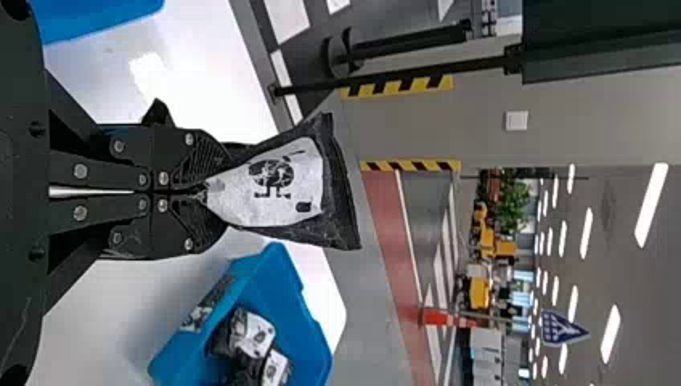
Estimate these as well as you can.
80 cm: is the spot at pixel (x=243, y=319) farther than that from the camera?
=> Nope
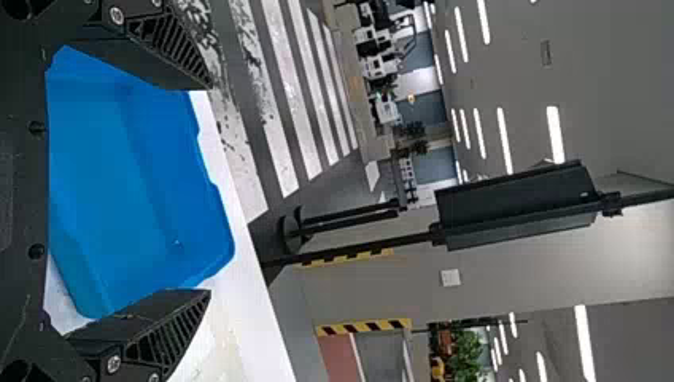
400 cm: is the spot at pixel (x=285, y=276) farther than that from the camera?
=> Nope
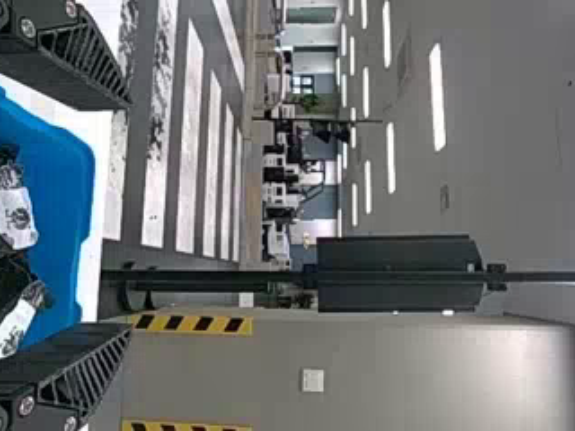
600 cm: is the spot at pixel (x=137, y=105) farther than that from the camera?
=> Nope
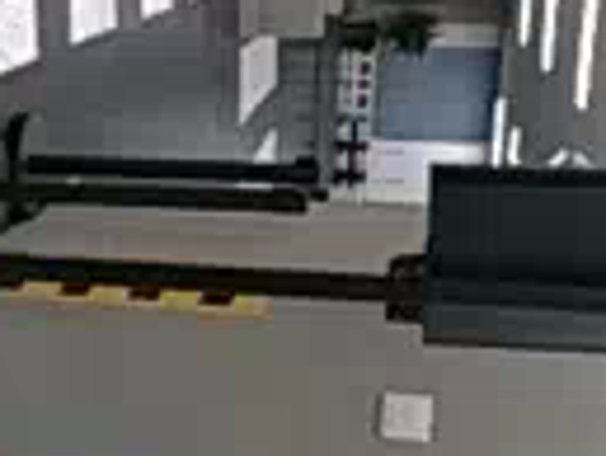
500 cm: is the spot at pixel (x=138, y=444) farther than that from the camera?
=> Nope
